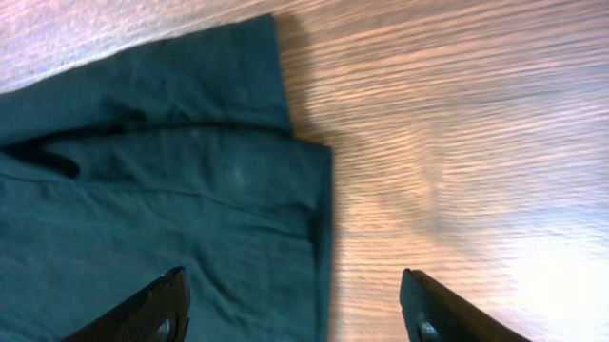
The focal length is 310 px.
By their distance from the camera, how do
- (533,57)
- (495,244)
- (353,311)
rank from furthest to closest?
(353,311) > (495,244) > (533,57)

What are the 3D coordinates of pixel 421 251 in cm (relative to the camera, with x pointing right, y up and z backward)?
(6.1, -4.1, -15.6)

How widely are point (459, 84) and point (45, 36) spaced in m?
0.218

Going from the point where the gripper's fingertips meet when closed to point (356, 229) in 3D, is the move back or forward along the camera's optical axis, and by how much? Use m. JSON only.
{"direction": "forward", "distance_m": 0.066}

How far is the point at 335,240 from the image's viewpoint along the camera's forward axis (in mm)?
165

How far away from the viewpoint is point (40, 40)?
0.171 m

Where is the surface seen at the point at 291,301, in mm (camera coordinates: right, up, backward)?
(-6, -76, -177)

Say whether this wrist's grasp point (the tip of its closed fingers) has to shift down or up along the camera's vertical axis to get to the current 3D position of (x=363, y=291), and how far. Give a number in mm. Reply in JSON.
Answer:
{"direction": "down", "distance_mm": 32}

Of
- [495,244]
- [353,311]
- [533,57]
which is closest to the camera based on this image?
[533,57]

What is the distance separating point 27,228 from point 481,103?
11.19 inches

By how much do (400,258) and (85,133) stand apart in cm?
18.9

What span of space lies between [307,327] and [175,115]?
0.462 ft

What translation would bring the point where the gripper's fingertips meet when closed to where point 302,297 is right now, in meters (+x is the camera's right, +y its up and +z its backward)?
(0.001, -0.038, -0.081)

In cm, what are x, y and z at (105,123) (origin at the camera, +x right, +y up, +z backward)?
(-10.8, 2.5, -16.9)

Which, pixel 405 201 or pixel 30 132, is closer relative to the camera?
pixel 405 201

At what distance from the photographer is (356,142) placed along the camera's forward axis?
15.0 cm

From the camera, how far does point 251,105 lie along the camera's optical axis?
0.495 feet

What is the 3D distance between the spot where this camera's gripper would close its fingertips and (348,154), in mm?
75

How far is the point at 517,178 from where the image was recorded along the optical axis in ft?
0.456

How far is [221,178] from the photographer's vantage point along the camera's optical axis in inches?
6.23

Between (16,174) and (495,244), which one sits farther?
(16,174)

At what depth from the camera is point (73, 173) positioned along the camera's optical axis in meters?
0.181

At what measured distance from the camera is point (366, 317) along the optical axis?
17.2 cm

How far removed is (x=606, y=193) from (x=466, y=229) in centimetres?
5.8

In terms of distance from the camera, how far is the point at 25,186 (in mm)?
198

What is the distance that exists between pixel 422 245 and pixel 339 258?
4.4 centimetres

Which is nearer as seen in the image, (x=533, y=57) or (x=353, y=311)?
(x=533, y=57)
